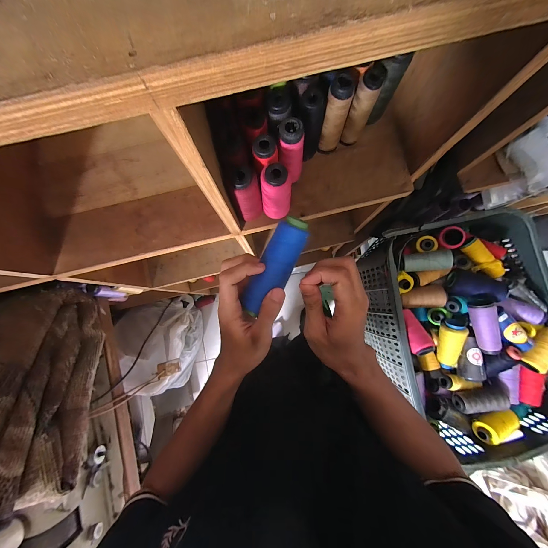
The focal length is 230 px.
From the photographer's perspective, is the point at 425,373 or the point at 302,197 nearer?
the point at 302,197

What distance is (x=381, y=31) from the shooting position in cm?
13.3

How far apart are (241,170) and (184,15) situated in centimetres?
17.8

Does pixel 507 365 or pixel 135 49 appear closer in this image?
pixel 135 49

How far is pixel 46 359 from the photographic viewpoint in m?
0.440

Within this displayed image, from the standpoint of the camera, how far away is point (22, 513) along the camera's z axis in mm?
455

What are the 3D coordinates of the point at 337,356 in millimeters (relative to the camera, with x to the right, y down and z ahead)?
(67, 87, 243)

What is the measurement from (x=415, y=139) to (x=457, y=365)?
527mm

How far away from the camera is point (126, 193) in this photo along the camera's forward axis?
415 mm

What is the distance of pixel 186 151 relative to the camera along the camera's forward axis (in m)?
0.187

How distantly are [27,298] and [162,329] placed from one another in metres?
0.605

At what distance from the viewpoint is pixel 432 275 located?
1.891 feet

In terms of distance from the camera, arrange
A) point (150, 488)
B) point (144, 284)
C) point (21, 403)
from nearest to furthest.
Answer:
point (150, 488) → point (21, 403) → point (144, 284)

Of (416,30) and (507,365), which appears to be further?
(507,365)

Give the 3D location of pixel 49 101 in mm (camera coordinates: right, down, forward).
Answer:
(-124, -95, 127)

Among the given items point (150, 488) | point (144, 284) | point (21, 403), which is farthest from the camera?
point (144, 284)

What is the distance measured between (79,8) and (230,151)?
18.6 centimetres

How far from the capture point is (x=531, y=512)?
100.1 centimetres

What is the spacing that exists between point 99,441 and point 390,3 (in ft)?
3.016

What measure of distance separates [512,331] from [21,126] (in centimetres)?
81.5

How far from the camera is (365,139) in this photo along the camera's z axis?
42.0cm

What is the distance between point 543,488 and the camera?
1.045 meters

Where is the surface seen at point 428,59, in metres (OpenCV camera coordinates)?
(0.218, -0.302, 0.325)
